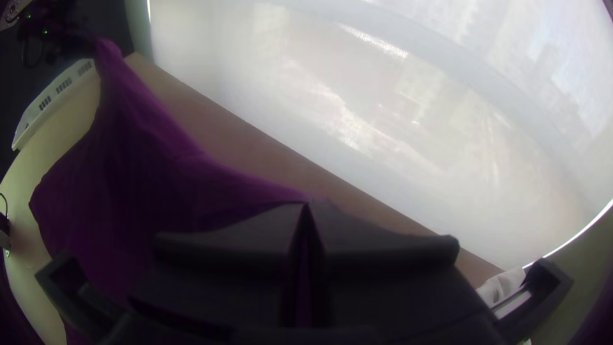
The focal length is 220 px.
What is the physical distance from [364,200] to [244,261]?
0.932ft

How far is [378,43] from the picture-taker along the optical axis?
0.40 m

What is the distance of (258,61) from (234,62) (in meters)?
0.11

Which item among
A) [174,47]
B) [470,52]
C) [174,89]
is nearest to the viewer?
[470,52]

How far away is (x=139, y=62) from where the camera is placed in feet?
1.54

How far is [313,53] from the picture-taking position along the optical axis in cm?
49.4

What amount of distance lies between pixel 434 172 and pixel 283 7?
548 millimetres

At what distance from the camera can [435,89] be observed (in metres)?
0.38

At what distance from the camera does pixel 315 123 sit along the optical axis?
621 mm

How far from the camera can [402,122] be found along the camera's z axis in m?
0.47

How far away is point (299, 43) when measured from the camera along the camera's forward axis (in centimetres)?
49.7

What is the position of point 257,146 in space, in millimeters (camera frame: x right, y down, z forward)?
(-78, 0, 336)

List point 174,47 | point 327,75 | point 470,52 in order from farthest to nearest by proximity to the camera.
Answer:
point 174,47 > point 327,75 > point 470,52

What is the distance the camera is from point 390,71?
0.42 m

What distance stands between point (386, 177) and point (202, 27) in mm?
781

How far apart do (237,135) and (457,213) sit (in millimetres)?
589

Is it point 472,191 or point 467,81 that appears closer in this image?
point 467,81

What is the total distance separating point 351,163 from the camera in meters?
0.63

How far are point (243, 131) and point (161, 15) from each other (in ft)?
2.92

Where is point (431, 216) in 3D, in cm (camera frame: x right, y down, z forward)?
(36.8, 20.6, 55.0)

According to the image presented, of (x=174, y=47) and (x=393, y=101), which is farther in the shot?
(x=174, y=47)

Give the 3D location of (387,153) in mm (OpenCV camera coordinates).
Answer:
(206, 16, 536)

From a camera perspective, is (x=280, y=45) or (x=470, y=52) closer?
(x=470, y=52)
